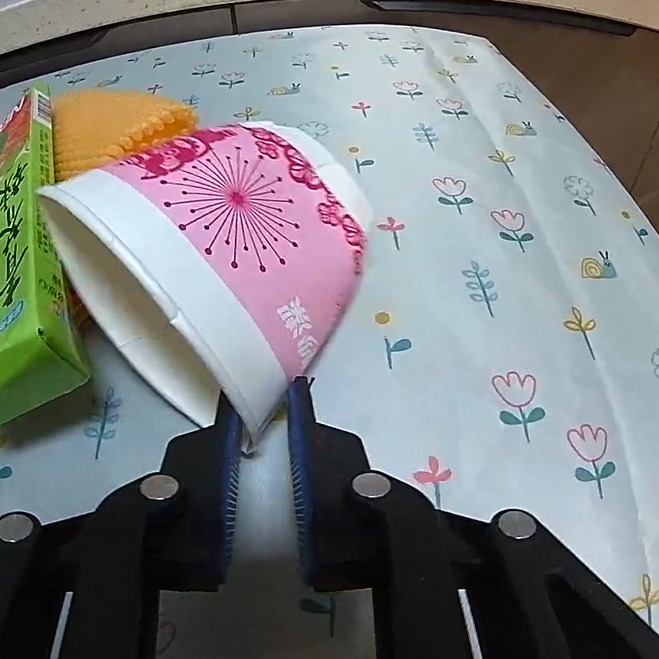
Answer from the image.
Prompt: depth of the pink paper cup
Give it in cm. Leave out the unit.
Response: 11.3

Prompt: i wonder if the pink paper cup is wider than 6 cm
Response: Yes

